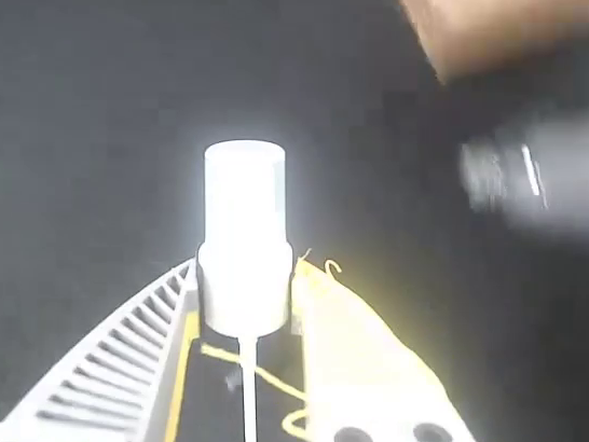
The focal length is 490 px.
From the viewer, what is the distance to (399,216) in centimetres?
27.3

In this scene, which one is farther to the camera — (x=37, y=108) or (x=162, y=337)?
(x=37, y=108)

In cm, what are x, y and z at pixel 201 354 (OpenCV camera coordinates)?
(-5.4, 7.7, 28.5)

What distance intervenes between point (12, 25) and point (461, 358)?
0.383m

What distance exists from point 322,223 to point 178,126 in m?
0.115

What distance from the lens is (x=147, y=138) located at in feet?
1.043

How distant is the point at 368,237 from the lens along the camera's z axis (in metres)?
0.275

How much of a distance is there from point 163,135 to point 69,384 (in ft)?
0.815

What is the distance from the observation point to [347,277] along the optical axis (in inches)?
10.77

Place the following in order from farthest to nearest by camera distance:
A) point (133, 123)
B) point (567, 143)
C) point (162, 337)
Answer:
point (133, 123) → point (567, 143) → point (162, 337)

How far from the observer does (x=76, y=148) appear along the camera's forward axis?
33.0cm

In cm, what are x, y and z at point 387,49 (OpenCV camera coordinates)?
(5.4, -10.1, 28.8)

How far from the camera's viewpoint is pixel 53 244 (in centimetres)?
32.2

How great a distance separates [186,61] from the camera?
1.048 feet

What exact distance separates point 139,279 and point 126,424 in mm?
232

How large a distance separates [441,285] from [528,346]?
49mm

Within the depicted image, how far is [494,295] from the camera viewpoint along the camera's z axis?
0.257 meters

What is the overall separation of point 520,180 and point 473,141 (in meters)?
0.031

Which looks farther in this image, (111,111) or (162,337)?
(111,111)

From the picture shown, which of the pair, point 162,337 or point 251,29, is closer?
point 162,337

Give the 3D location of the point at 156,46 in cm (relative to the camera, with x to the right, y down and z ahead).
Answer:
(-9.3, -11.8, 32.6)

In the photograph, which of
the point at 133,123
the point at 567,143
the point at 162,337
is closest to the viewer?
the point at 162,337

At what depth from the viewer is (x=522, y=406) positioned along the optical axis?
0.247 metres
